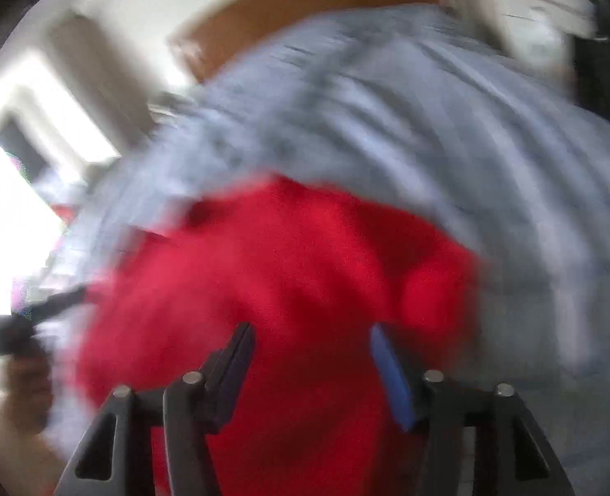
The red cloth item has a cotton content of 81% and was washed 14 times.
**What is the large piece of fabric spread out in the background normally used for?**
It looks like a bed cover, which is normally used to cover a bed and keep a sleeper warm.

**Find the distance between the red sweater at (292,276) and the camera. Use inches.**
6.1 inches

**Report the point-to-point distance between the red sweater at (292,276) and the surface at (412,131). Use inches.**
7.0 inches

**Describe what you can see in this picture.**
A blurry view shows dark gripper fingers in front of a bright red piece of cloth, with a rumpled grey-blue cover behind it.

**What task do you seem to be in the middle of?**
You seem to be handling a red cloth item, perhaps to move or fold it.

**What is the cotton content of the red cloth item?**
The cotton content of the red cloth item is 81%.

